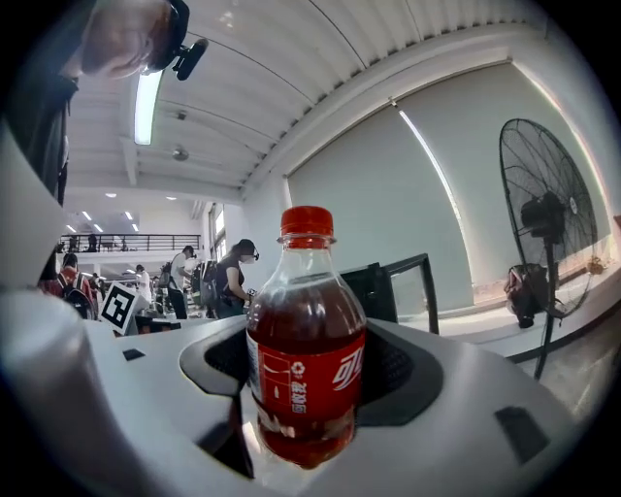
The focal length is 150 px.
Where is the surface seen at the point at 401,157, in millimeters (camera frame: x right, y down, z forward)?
(824, -821, 1110)

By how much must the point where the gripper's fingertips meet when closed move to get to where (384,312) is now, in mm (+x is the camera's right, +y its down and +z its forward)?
(245, 161, 321)

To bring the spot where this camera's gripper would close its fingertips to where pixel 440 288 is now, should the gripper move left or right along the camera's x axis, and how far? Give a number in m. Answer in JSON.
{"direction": "right", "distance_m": 1.069}

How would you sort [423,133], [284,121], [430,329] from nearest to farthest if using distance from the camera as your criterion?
[430,329]
[423,133]
[284,121]

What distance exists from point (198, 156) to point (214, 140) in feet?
1.340

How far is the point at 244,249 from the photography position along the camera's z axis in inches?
58.84

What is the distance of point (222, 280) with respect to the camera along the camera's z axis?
123.5 cm

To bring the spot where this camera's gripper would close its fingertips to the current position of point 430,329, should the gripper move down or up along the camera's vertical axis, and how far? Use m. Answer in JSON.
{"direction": "down", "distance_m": 0.352}

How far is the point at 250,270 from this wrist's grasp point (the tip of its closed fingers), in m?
2.739

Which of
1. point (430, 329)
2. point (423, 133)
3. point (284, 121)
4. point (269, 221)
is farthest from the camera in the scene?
point (269, 221)

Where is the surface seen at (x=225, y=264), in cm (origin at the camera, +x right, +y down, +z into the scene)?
(-83.3, 17.3, 129.1)

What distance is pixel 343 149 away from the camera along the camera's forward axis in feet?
4.887

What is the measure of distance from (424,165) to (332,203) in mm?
1004

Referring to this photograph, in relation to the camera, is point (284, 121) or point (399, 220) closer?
point (399, 220)

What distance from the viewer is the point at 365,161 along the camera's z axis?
4.405 feet

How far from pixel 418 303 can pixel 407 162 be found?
1213 millimetres

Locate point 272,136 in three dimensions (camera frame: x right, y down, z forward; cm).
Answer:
(-54.7, -151.7, 170.3)

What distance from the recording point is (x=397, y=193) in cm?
117.1

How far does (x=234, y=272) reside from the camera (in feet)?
4.153

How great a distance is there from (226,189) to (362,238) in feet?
8.669

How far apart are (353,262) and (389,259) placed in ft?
1.212

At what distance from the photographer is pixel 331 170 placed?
5.319ft

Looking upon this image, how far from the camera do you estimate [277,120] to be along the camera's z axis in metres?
1.483

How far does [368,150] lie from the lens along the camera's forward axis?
1310mm

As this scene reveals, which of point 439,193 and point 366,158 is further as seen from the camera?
point 366,158

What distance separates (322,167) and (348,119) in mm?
641

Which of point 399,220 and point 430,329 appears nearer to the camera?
point 430,329
